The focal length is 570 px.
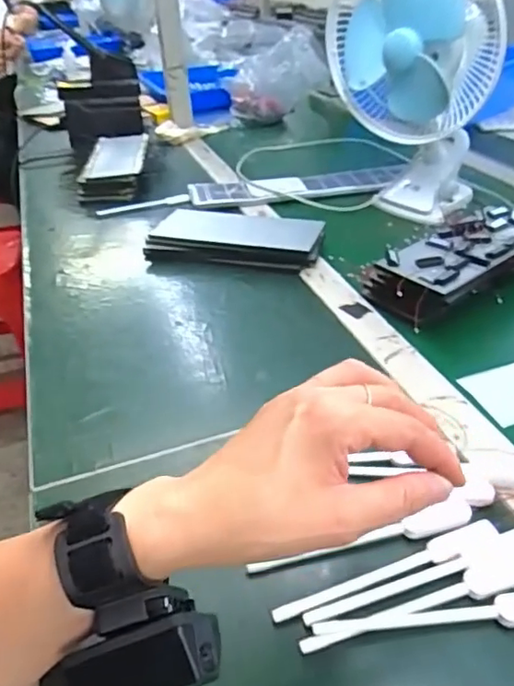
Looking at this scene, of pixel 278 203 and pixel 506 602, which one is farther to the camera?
pixel 278 203

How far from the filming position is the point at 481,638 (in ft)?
1.008

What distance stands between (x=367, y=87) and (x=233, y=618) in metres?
0.601

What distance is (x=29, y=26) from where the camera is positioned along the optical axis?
2.412 metres

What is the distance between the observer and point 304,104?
50.88 inches

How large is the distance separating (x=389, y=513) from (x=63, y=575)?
148 millimetres

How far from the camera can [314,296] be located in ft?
1.977

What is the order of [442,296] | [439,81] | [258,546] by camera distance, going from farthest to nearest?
[439,81], [442,296], [258,546]

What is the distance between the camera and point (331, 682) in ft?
0.974

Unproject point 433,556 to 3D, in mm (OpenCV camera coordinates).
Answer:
(106, 128, 345)

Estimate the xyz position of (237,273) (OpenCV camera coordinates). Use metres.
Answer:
(-0.023, -0.081, 0.658)

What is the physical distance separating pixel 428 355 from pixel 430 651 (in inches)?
10.45

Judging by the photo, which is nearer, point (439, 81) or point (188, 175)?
point (439, 81)

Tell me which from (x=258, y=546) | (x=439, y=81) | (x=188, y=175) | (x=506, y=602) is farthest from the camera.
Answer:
(x=188, y=175)

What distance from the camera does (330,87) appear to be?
124.2 centimetres

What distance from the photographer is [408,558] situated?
34.5 centimetres

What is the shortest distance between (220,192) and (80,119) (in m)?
0.377

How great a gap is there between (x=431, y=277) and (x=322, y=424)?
31.6 cm

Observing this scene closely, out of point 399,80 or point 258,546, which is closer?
point 258,546

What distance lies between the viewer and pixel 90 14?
2010 mm

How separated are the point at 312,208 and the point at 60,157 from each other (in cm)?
51.2

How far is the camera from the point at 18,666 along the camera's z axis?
277mm

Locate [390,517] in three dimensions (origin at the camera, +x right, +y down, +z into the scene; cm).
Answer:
(6.0, 7.9, 26.0)
